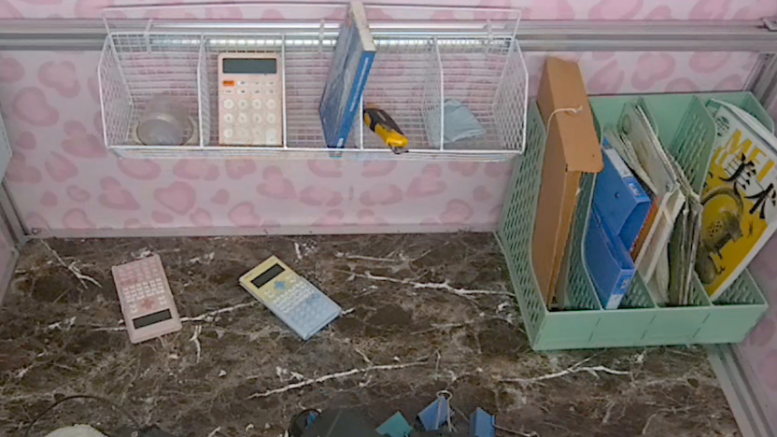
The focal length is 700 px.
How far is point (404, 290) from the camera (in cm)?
114.9
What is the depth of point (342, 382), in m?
1.039
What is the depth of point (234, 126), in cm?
97.0
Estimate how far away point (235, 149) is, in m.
0.955
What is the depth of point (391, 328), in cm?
110.0
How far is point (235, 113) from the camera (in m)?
0.963
